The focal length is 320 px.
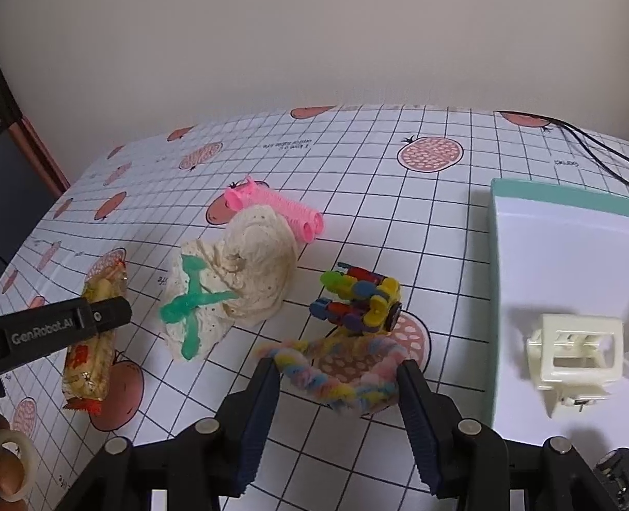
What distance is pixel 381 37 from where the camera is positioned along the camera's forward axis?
0.33 metres

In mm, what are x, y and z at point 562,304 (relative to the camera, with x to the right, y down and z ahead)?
(144, 27, 143)

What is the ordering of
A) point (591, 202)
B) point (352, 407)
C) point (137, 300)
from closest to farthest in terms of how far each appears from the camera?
point (352, 407)
point (591, 202)
point (137, 300)

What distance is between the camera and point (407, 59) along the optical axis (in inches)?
13.49

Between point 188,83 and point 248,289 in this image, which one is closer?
point 248,289

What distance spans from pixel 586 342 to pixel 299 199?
229 millimetres

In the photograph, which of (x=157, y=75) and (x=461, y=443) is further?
(x=157, y=75)

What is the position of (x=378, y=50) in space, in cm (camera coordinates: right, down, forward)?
(7.7, -26.7, 34.7)

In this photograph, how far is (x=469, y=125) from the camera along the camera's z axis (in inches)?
11.16

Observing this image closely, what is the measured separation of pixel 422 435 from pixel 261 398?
0.05 m

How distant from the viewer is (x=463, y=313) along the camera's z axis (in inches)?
6.31

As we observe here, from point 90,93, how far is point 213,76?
1.224 ft

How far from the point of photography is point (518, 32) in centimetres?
25.4

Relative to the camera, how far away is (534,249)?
17.2 centimetres

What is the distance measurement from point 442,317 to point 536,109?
348 millimetres

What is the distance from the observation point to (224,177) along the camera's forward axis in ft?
1.05

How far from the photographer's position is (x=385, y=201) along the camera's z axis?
234mm

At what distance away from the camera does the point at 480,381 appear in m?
0.13

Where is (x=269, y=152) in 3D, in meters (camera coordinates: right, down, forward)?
(-0.049, -0.111, 0.329)

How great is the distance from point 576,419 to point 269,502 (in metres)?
0.16

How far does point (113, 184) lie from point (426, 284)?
0.48 metres

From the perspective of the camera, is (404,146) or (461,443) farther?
(404,146)

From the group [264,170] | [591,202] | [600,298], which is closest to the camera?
[600,298]
